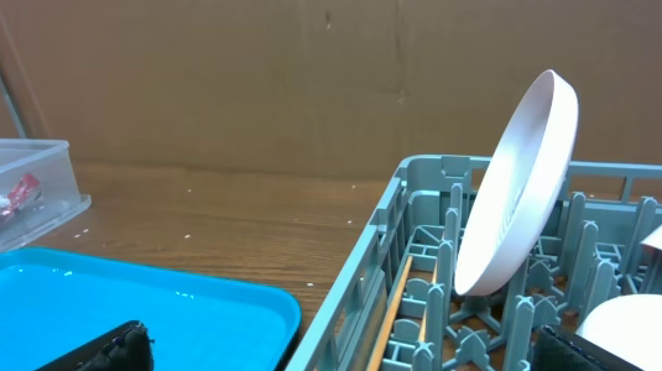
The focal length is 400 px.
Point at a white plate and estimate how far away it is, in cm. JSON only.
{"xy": [554, 110], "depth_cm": 24.1}
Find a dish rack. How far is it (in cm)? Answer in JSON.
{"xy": [408, 230], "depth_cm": 44.1}
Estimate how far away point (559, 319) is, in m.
0.336
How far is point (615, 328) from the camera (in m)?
0.210
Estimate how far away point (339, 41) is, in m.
0.574
